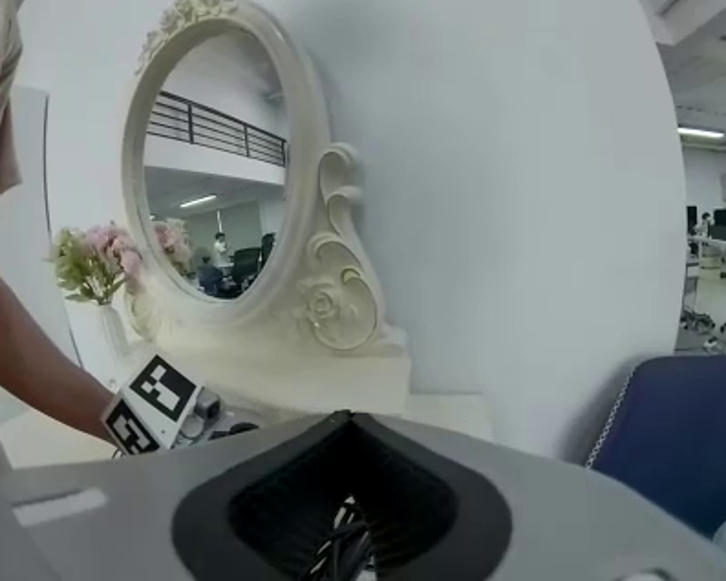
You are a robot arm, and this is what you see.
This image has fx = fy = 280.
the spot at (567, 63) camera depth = 29cm
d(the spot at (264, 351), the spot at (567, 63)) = 70cm
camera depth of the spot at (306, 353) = 46cm
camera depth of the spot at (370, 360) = 43cm
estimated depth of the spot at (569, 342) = 40cm
